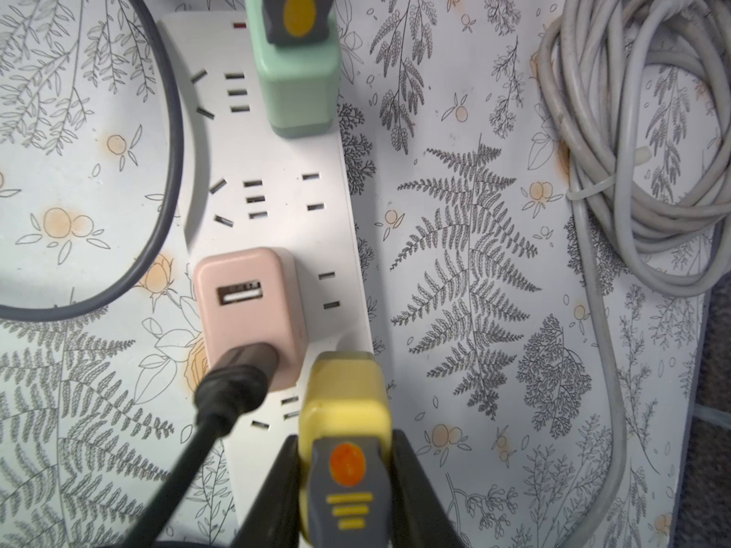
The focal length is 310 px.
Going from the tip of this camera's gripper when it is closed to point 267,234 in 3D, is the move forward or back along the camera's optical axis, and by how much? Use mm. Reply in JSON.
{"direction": "forward", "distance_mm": 31}

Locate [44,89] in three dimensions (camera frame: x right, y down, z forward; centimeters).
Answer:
(-14.5, -7.8, 12.7)

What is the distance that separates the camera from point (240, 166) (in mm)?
123

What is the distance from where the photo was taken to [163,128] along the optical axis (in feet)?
0.463

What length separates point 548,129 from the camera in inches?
8.16

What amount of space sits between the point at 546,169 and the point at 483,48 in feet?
0.261

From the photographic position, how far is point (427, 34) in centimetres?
18.1

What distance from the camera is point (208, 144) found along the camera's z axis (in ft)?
0.392

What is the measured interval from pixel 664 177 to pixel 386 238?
0.701 feet

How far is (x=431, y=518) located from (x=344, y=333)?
0.262ft

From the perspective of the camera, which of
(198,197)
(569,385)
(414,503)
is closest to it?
(414,503)

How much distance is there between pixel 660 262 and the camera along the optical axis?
23.7 cm

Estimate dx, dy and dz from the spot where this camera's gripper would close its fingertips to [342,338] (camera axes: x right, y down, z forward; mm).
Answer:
(-3, -25, 40)

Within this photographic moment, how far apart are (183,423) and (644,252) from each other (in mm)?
292

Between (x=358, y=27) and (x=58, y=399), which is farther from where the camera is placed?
(x=358, y=27)

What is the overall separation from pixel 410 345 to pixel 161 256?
0.459 feet

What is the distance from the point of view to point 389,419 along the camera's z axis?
82 mm

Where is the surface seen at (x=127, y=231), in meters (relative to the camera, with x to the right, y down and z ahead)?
(-0.114, -0.019, 0.137)

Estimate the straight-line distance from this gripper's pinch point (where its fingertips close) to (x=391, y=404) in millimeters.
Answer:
89

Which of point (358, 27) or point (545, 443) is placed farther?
point (545, 443)

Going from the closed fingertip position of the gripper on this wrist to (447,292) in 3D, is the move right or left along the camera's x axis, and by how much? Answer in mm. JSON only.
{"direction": "right", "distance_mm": 55}

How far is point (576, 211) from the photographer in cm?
20.7

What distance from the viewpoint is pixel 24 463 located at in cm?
12.6

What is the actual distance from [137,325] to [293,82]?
126mm

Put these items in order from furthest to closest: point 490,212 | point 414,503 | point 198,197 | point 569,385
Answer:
point 569,385 → point 490,212 → point 198,197 → point 414,503

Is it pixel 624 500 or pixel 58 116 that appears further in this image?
pixel 624 500

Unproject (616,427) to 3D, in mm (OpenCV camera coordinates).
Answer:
(172, 99, 227)
